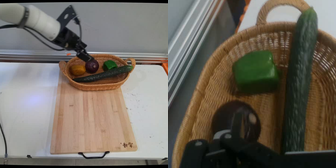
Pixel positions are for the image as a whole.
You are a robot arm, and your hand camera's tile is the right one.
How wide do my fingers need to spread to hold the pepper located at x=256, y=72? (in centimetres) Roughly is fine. 8
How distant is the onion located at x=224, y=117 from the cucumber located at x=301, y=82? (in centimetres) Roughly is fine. 13
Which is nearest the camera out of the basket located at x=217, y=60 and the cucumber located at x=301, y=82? cucumber
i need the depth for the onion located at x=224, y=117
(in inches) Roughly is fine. 14
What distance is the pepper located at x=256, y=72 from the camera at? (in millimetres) 395
